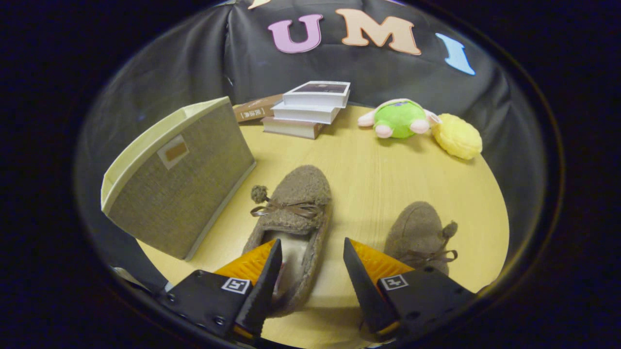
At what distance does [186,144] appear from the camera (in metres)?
0.157

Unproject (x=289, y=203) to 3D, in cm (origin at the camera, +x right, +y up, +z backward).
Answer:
(-2.8, -3.0, -17.4)

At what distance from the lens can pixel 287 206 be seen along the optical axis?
17.2cm

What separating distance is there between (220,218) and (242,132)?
0.327 m

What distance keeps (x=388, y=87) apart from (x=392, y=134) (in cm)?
46.1

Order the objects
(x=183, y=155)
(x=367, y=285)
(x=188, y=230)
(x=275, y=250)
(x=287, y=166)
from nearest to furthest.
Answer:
(x=367, y=285)
(x=275, y=250)
(x=183, y=155)
(x=188, y=230)
(x=287, y=166)

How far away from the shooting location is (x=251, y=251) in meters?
0.115

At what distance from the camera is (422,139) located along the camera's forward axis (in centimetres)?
39.3

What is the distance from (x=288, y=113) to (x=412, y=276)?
42.1cm

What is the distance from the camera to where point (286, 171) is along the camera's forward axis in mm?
310

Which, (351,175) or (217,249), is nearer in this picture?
(217,249)

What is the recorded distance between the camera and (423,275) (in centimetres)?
6.0

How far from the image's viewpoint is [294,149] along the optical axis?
14.20 inches

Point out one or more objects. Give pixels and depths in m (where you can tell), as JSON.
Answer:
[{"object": "yellow plush ball", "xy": [458, 136]}, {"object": "grey fabric storage box", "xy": [182, 177], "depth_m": 0.163}, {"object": "wooden table", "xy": [368, 165], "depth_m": 0.312}, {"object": "green plush toy", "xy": [400, 118], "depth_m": 0.313}]

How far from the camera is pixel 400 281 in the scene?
0.199 feet

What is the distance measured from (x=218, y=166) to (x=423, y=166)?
0.423m

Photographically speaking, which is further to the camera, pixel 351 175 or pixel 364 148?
pixel 364 148

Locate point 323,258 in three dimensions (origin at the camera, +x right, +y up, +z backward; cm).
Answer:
(1.2, -11.8, -18.9)
